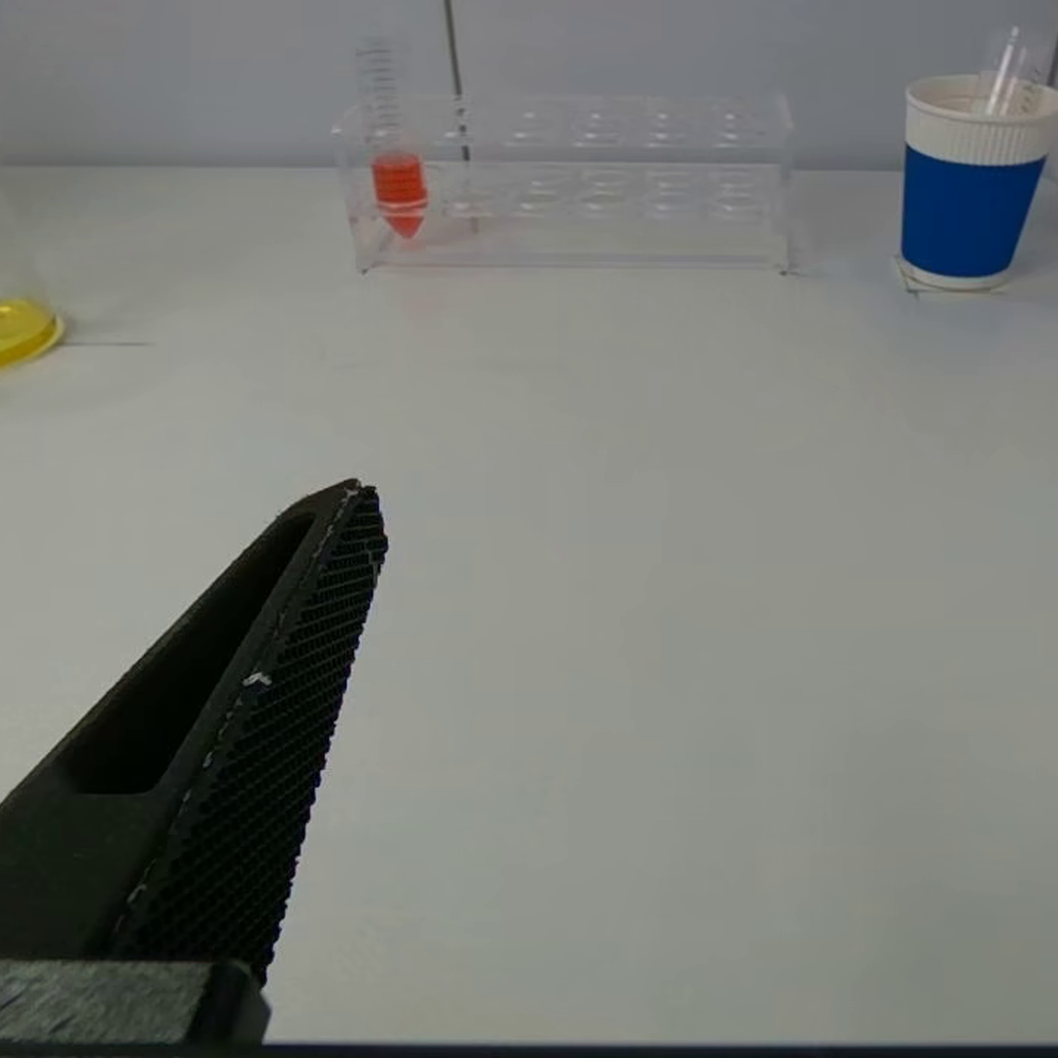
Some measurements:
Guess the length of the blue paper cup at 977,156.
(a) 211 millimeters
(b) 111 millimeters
b
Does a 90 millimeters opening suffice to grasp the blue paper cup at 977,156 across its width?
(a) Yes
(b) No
a
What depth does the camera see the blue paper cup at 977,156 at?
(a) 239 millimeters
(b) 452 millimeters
b
